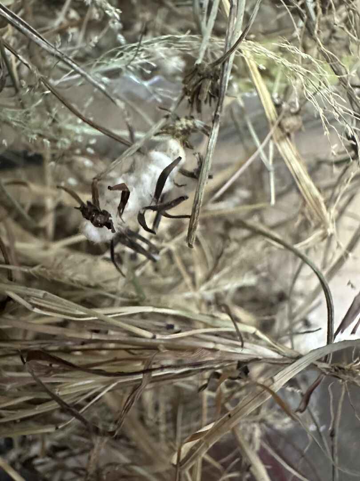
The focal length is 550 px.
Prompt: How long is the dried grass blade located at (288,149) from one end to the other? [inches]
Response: 2.0in

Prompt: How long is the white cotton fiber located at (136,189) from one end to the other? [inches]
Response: 1.1in

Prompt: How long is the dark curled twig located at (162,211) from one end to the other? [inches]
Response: 0.4in

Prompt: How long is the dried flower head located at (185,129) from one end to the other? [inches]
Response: 0.4in

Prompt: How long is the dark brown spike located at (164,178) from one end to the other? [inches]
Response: 0.4in

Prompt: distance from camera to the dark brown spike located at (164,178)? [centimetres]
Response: 10.9cm

